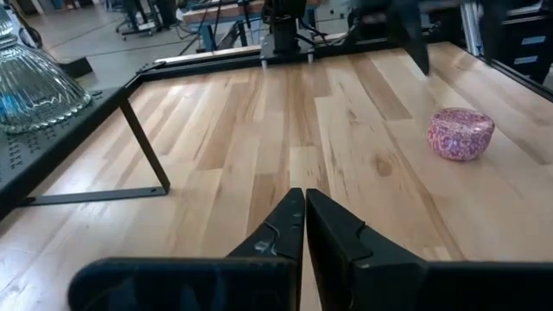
Query: Is it pixel [463, 137] or pixel [296, 13] that's closer to the camera? Tell me briefly.
Result: Pixel [463, 137] is in front.
Query: Pick the nearer of pixel [441, 76] and pixel [288, 57]. Tell me briefly.
Result: Pixel [441, 76] sits closer.
Query: Depth estimate for pixel [88, 260], please. Tell me briefly.
Result: The depth is 10.9 in.
Query: Please compute the straight-line distance between pixel [441, 76] and pixel [288, 57]. Tell me briefly.
Result: roughly 12.6 in
Query: What's the depth to pixel [283, 28]? Tell me briefly.
Result: Close to 24.7 in.
